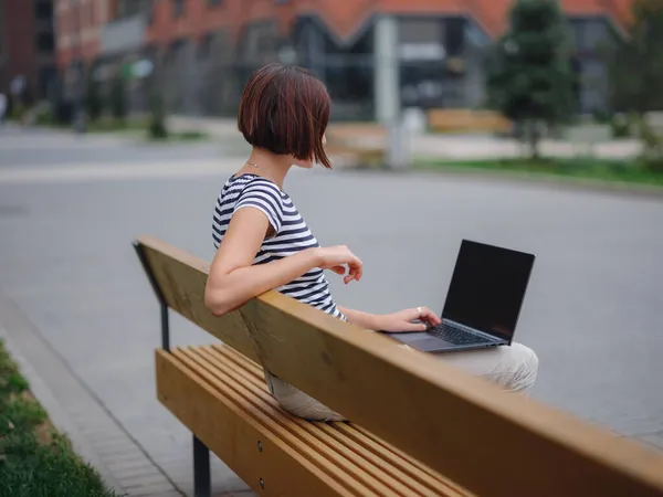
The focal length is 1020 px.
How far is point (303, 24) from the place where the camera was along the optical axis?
54.1 m

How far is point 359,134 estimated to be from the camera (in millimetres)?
32875

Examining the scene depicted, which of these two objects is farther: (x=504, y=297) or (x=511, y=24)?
(x=511, y=24)

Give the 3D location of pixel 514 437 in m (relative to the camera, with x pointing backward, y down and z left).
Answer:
(-1.94, 0.36, -0.35)

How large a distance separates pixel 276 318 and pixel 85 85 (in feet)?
209

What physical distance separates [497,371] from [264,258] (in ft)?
2.75

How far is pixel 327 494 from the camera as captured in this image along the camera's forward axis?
285 centimetres

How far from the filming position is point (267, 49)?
5741cm

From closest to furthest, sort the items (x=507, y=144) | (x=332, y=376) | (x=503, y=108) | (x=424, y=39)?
(x=332, y=376) → (x=503, y=108) → (x=507, y=144) → (x=424, y=39)

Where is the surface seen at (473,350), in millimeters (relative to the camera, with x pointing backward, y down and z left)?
(-3314, 331, -459)

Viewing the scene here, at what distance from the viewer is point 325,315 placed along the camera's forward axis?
9.25 ft

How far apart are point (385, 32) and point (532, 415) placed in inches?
2108

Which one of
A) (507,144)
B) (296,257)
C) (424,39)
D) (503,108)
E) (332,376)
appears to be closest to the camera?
(332,376)

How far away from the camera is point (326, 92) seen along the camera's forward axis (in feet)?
10.5

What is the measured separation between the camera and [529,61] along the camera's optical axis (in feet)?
91.9

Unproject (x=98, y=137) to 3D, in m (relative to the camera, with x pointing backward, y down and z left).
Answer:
(-51.00, -5.53, 11.58)

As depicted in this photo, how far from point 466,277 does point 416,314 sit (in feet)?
0.77

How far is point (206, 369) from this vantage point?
4109mm

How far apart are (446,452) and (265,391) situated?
163 centimetres

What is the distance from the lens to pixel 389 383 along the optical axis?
7.82 feet

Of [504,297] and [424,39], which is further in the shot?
[424,39]

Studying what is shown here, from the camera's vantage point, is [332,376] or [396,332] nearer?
[332,376]

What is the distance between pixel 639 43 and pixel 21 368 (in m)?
23.3
